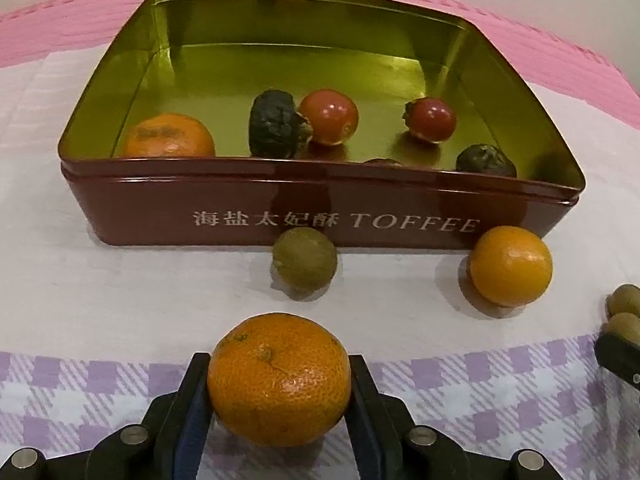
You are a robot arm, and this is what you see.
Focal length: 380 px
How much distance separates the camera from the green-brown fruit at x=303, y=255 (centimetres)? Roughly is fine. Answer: approximately 14 centimetres
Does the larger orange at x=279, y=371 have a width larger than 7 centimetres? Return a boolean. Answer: false
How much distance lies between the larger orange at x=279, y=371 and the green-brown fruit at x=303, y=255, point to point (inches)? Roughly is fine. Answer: approximately 2 inches
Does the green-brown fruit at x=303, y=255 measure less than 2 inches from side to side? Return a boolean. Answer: true
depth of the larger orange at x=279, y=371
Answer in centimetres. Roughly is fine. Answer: approximately 9 centimetres
